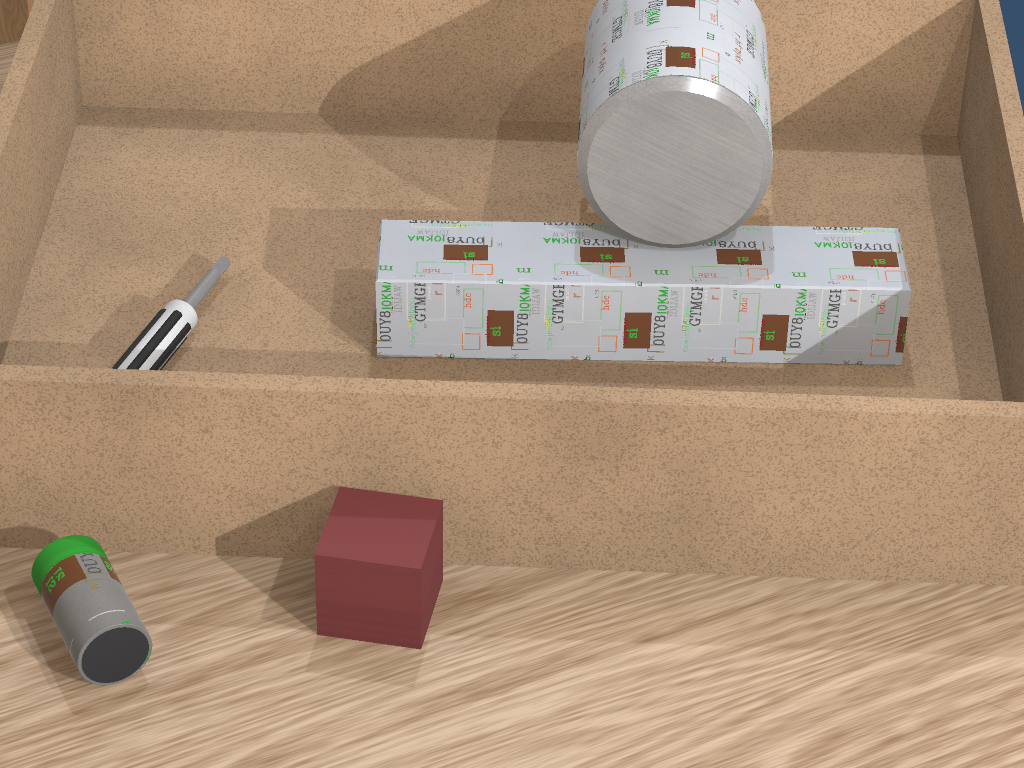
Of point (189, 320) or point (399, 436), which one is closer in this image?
point (399, 436)

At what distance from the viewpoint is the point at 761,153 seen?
1.007 meters

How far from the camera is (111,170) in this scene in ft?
3.742

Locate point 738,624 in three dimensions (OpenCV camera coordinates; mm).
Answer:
(78, 83, 926)

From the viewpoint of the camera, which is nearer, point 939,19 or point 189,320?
point 189,320

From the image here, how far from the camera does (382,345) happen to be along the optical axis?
1.035m

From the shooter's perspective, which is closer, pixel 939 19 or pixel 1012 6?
pixel 939 19

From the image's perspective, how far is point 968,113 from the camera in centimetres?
114.1

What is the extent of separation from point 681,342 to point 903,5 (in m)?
0.203

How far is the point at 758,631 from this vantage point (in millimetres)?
923

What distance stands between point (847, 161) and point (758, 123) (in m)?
0.161

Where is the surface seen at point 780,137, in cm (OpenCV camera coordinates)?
(11.7, -10.7, 117.0)

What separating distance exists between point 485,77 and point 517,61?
1.6 cm

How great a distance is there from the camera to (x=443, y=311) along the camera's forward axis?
102.5cm

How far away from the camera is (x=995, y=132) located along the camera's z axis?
106.6 centimetres

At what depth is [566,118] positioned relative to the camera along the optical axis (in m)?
1.176

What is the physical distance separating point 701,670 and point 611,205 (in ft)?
0.665
